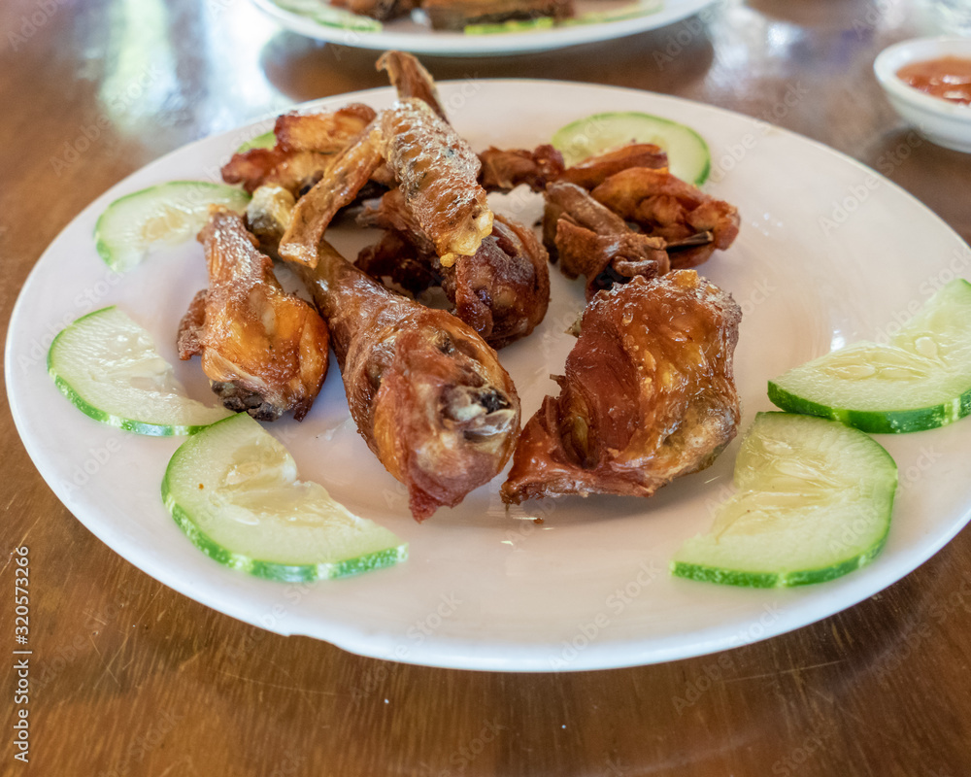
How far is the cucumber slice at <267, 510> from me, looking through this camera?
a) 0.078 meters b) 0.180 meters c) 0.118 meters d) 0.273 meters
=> d
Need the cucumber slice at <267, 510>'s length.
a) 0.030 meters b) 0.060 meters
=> b
